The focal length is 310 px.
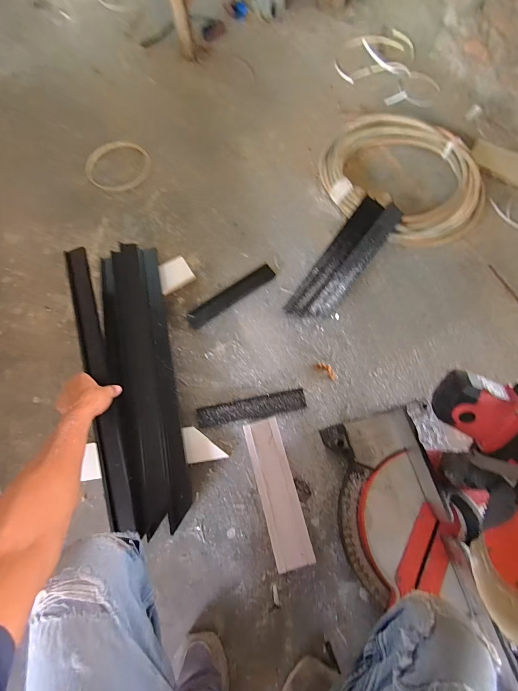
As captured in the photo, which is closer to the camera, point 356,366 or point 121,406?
point 121,406

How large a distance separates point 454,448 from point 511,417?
216 mm

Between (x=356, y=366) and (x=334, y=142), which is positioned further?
(x=334, y=142)

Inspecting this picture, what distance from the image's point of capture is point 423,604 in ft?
1.239

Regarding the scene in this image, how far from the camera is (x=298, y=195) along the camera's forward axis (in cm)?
92.7

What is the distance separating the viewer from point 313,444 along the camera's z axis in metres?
0.694

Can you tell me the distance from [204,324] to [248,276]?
0.578ft

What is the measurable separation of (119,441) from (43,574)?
0.337 meters

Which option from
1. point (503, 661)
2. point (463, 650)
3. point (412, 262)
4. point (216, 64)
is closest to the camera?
point (463, 650)

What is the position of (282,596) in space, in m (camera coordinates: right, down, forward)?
(0.045, 0.482, 0.599)

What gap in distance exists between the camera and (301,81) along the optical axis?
106.5 centimetres

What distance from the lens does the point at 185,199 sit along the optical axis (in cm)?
93.5

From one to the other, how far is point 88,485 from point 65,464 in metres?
0.334

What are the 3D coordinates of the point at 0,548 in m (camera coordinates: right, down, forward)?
(-0.241, 0.189, 0.291)

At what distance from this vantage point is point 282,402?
0.709 metres

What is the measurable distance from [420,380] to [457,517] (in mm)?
285

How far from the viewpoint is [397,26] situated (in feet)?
3.679

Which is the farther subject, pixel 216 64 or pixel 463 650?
pixel 216 64

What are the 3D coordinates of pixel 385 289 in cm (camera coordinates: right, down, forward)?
(33.3, -14.9, 82.3)

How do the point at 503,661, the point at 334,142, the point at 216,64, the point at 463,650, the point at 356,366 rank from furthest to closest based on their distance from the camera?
the point at 216,64, the point at 334,142, the point at 356,366, the point at 503,661, the point at 463,650

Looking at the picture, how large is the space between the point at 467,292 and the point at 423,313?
12.8 cm

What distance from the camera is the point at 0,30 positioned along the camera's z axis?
3.748ft

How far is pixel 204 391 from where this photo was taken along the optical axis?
737mm
